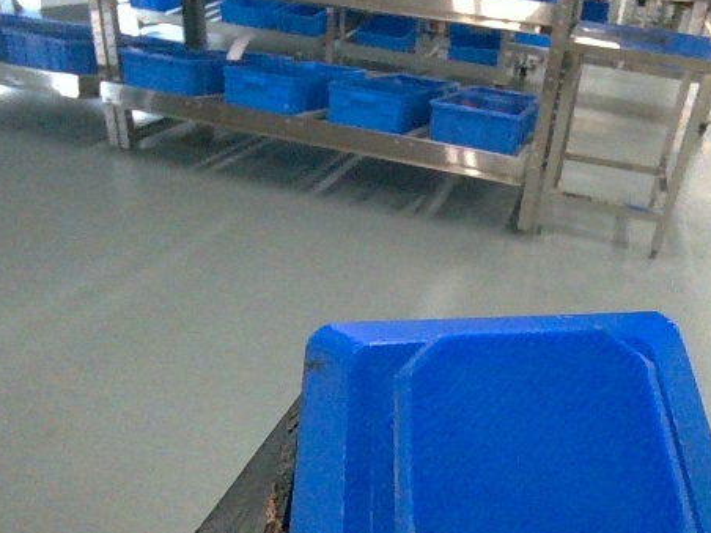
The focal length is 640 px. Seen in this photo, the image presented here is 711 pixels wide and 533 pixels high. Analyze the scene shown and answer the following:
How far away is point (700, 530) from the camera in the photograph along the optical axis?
6.1cm

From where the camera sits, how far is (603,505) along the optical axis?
0.206 feet

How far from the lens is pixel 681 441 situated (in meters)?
0.07

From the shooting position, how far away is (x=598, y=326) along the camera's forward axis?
7.2cm

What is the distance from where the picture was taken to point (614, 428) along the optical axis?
6.6 cm

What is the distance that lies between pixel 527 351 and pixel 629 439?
1.4cm

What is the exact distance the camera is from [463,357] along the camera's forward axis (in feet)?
0.23

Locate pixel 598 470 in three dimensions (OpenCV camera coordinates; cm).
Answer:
(2.6, 2.2, 6.4)

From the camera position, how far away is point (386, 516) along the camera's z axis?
64 mm

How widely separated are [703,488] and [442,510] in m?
0.03

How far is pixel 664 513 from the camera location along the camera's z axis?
0.06 m

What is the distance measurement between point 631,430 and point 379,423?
0.090 ft

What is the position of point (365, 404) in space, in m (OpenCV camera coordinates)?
(0.001, 0.015, 0.070)

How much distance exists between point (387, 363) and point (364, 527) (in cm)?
1.7

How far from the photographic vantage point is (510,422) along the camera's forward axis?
67 mm

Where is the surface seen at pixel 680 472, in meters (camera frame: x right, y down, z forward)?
(0.034, 0.022, 0.064)

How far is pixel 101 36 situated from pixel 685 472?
320.8 centimetres
